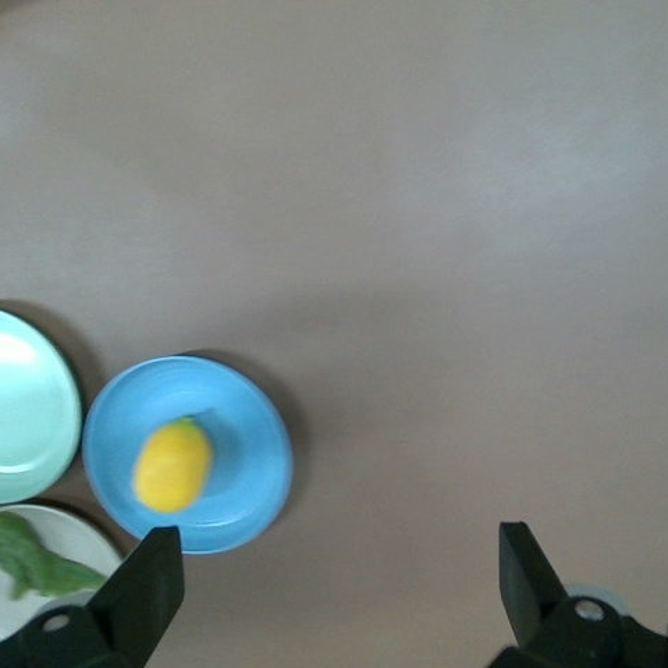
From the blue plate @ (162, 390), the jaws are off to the right as seen in the photo.
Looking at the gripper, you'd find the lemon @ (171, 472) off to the left in this shot.
